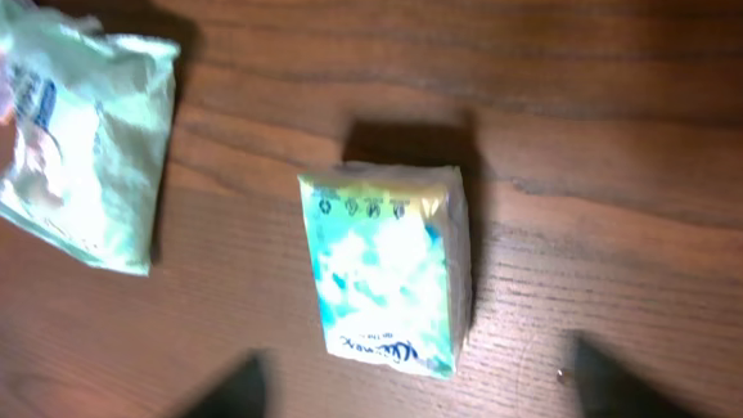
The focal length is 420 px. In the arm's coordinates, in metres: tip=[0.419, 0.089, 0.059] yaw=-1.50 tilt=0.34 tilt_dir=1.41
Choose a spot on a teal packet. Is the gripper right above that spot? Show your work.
Teal packet: at (85, 80)
Where the gripper would land: (446, 294)
Error right in the picture ≈ -0.137 m
Error up in the picture ≈ 0.061 m
Picture right, in the arm's axes = (cos(yaw), sin(yaw)) = (cos(-1.50), sin(-1.50)) = (0.071, -0.997)
Picture up, in the arm's axes = (-sin(yaw), cos(yaw)) = (0.997, 0.071)
Move = error right · picture right + error up · picture up = -0.137 · (0.071, -0.997) + 0.061 · (0.997, 0.071) = (0.051, 0.141) m
New position = tip + move = (0.419, 0.089) + (0.051, 0.141) = (0.470, 0.230) m
Length of the move = √(0.051² + 0.141²) = 0.150 m
Lined up (within 0.02 m)? 0.150 ≥ 0.02, so no
